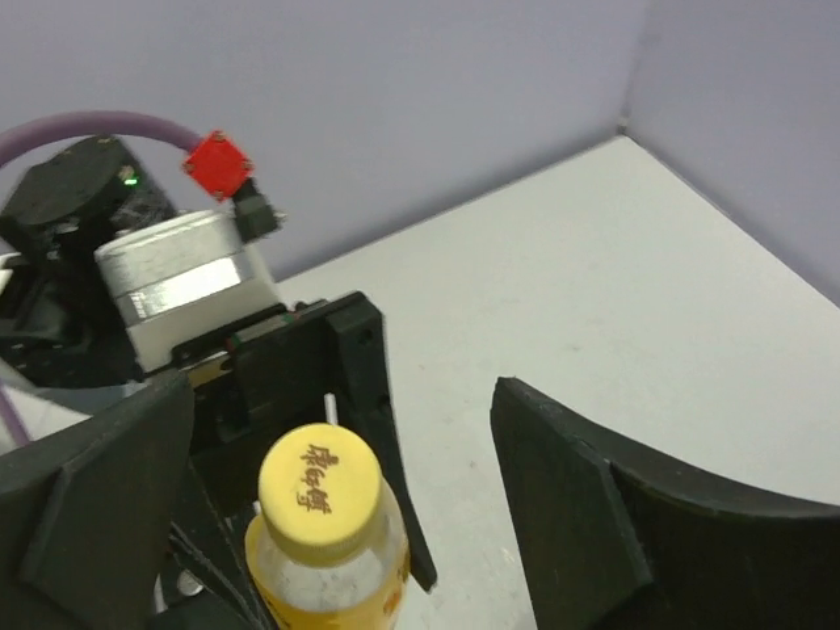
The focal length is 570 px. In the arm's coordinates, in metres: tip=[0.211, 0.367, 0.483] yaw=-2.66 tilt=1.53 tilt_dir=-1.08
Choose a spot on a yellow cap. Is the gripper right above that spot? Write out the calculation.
Yellow cap: pixel (320, 469)
Spot straight below the gripper: below the picture
Gap right in the picture ≈ -0.004 m
Gap up in the picture ≈ -0.024 m (as if seen from straight overhead; perspective puts the point's pixel above the landing spot)
Picture right, in the arm's axes = (cos(yaw), sin(yaw)) = (cos(-2.66), sin(-2.66)) = (-0.886, -0.463)
Picture up, in the arm's axes = (-sin(yaw), cos(yaw)) = (0.463, -0.886)
Move = gap right × picture right + gap up × picture up = -0.004 × (-0.886, -0.463) + (-0.024) × (0.463, -0.886) = (-0.008, 0.023) m
New position = tip + move = (0.211, 0.367) + (-0.008, 0.023) = (0.203, 0.390) m
Distance to move = √((-0.008)² + 0.023²) = 0.024 m
Lined up (within 0.02 m)? 0.024 ≥ 0.02, so no
